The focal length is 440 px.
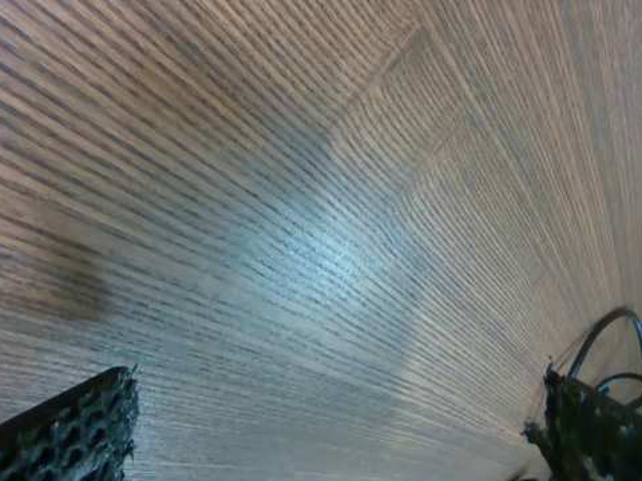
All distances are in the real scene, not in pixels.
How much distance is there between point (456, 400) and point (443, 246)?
0.119 metres

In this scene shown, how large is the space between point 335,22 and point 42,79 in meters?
0.062

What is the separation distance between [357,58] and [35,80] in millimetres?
69

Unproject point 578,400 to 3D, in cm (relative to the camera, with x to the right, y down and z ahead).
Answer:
(5.1, 3.2, 8.2)

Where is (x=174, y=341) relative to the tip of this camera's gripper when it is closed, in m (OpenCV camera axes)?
(-0.044, -0.007, 0.024)

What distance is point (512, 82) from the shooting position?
146 millimetres

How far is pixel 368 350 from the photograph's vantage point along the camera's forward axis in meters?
0.170

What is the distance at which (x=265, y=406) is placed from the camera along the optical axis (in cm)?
15.1

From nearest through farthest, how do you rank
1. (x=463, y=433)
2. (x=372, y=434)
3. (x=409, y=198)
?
(x=409, y=198) < (x=372, y=434) < (x=463, y=433)

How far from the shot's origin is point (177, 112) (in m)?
0.093

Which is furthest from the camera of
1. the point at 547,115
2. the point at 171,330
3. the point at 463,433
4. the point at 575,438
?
the point at 463,433

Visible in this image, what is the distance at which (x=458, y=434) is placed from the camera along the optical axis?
26.7 centimetres

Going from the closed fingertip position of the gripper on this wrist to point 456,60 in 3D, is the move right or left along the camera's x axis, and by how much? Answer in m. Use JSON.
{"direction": "right", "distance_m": 0.036}

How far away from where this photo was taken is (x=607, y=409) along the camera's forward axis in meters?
0.073

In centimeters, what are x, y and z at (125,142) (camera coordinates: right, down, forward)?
(-4.0, -2.0, 9.0)

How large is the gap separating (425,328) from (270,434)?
0.077 m

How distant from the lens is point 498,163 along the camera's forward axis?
6.38 inches

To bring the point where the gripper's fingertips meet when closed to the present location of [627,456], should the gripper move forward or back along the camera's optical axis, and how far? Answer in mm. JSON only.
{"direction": "back", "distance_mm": 28}

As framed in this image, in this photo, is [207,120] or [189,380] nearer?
[207,120]

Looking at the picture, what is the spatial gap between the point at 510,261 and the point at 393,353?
0.242ft

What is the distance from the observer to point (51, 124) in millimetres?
82

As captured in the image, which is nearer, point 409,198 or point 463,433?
point 409,198

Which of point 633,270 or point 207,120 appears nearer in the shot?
point 207,120

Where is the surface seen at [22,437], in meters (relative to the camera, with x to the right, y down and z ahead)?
(-0.044, 0.029, 0.066)

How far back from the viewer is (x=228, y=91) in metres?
0.097

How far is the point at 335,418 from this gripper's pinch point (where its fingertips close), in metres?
0.093
